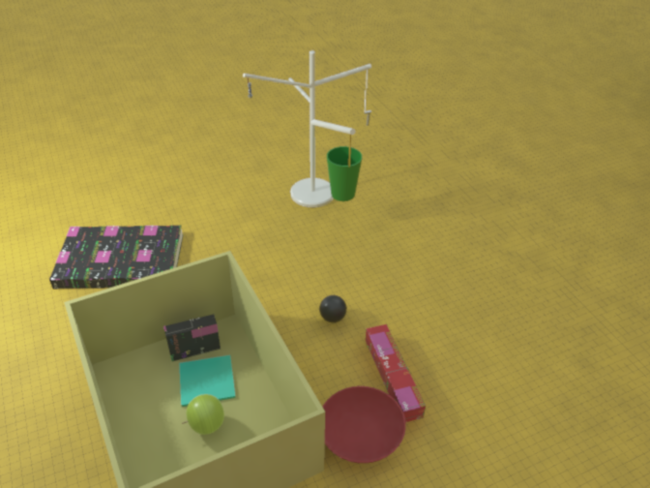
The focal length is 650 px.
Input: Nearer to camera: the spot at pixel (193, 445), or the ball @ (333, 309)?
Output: spot at pixel (193, 445)
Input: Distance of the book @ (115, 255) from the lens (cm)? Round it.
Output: 144
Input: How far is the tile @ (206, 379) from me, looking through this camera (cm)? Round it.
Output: 122
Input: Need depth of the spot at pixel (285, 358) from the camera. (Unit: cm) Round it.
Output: 107
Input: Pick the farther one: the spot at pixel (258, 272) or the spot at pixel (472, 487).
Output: spot at pixel (258, 272)
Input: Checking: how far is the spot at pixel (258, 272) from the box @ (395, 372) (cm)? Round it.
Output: 41
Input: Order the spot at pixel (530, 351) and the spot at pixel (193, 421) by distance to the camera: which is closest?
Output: spot at pixel (193, 421)
